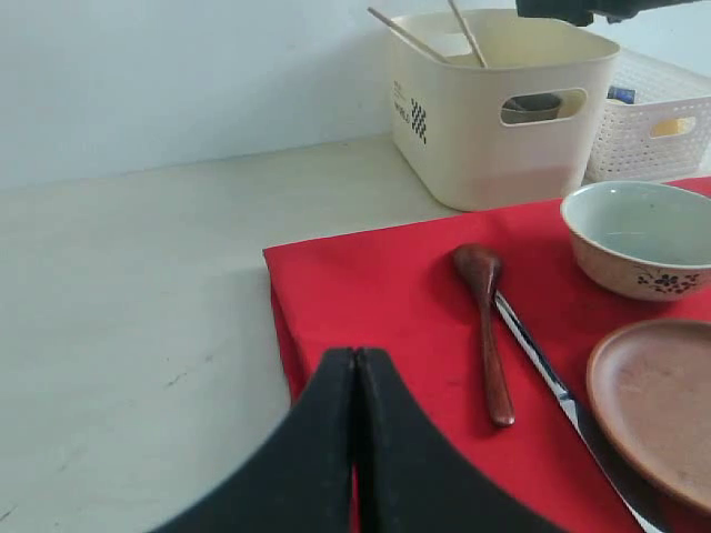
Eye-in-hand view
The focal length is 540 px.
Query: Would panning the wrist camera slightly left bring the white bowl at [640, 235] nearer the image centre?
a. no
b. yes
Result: a
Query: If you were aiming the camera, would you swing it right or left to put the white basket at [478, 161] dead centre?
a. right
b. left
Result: a
